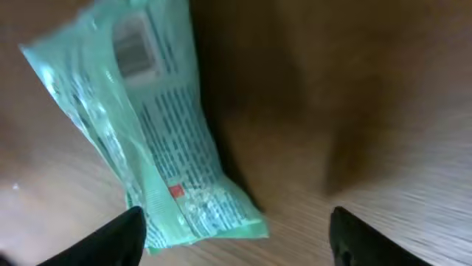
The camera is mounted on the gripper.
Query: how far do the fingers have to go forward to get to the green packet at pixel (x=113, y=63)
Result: 0.015 m.
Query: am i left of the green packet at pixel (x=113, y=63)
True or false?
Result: False
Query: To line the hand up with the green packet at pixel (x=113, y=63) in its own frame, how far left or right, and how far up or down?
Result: Left 0.043 m, up 0.058 m.
